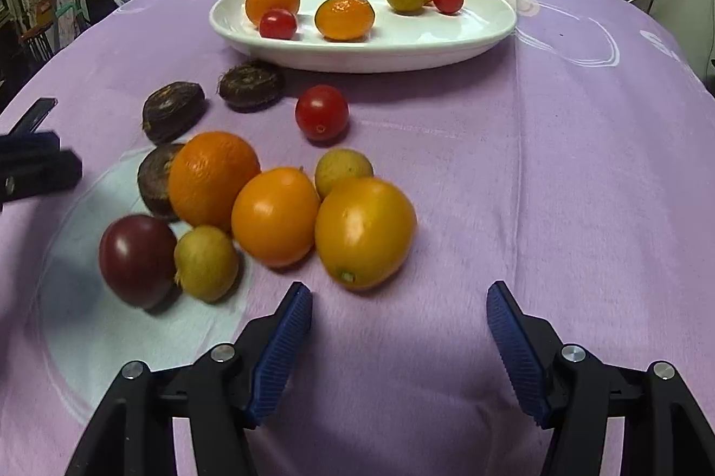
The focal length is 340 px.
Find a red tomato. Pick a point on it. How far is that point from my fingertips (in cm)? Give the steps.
Where the fingertips would meet: at (402, 294), depth ≈ 12.9 cm
Red tomato: at (321, 108), depth ≈ 16.1 cm
Ahead = object depth - fingertip depth = 16.1 - 12.9 = 3.2 cm
Right of the fingertips ≈ -4.1 cm
Down from the fingertips ≈ -8.4 cm
Total distance = sqrt(ahead^2 + right^2 + down^2) = sqrt(3.2^2 + (-4.1)^2 + (-8.4)^2) = 9.9 cm
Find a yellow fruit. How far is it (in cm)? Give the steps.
Pixel: (366, 220)
Edges: (330, 275), (396, 187)
Size in the image = sqrt((396 - 330)^2 + (275 - 187)^2) = 110 px
True size ≈ 3.8 cm
Depth = focal length * true size / size in the image = 340 * 3.8 / 110 = 11.7 cm
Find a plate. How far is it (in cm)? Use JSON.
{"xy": [457, 41], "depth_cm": 17.4}
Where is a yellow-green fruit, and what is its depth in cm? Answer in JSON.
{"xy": [207, 257], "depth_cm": 10.9}
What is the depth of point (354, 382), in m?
0.105
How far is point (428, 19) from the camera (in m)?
0.268
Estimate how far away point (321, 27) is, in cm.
21.6
